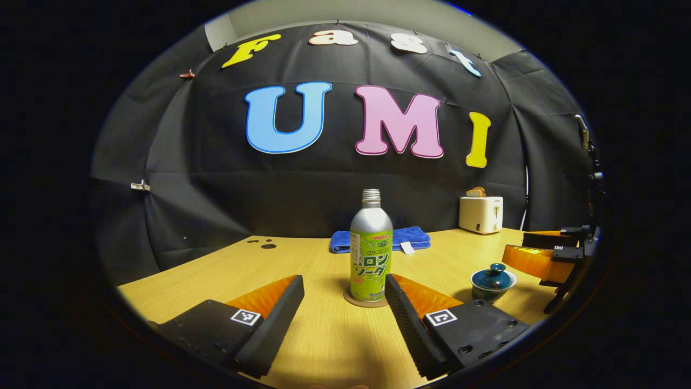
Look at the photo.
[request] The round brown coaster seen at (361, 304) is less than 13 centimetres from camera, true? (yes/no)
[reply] No.
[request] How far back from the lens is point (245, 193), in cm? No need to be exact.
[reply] 57 centimetres.
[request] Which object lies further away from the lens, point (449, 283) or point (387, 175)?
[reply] Point (387, 175).
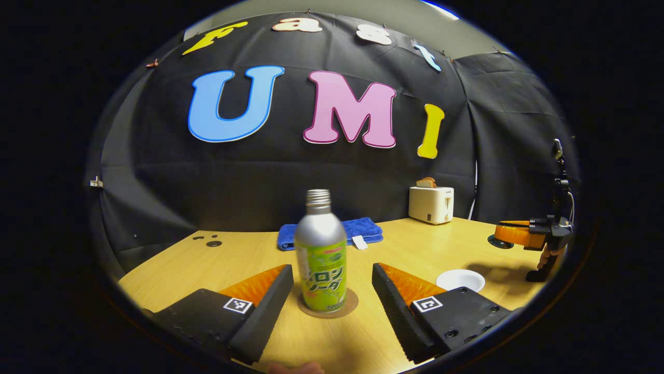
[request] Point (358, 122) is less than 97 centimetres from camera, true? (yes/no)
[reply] Yes.
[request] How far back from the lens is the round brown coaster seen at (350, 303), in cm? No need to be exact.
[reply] 20 centimetres.
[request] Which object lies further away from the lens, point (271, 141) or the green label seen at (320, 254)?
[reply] Point (271, 141).
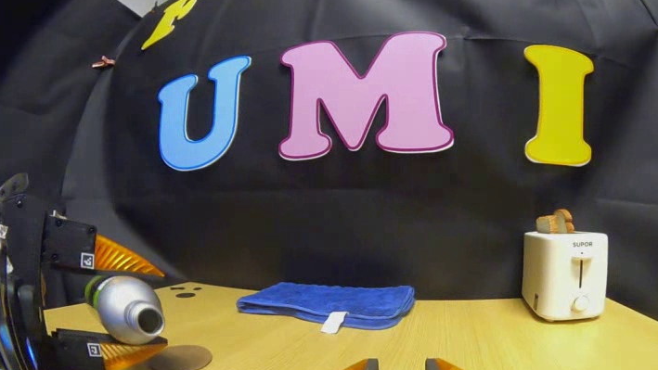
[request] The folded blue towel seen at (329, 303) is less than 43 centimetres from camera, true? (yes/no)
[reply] No.
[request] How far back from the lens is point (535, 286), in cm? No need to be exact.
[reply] 41 centimetres.
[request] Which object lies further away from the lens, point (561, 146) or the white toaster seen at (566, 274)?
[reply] Point (561, 146).
